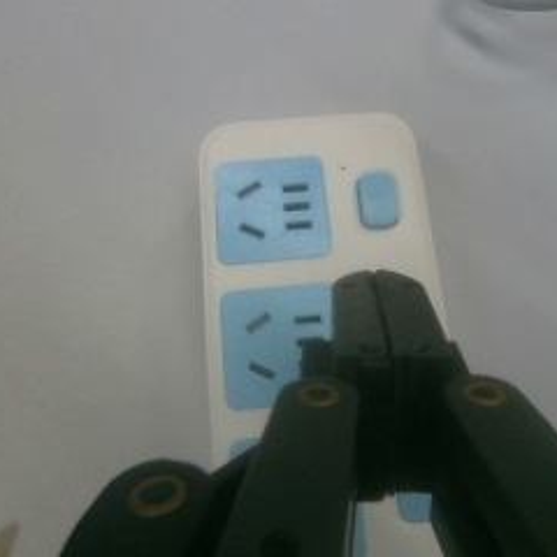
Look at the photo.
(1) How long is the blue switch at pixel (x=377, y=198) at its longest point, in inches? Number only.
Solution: 0.7
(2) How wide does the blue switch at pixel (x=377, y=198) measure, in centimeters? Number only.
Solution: 1.2
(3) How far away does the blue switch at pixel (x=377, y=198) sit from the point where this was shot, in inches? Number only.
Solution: 6.3
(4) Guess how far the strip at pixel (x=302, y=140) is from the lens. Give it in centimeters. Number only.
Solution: 16.4
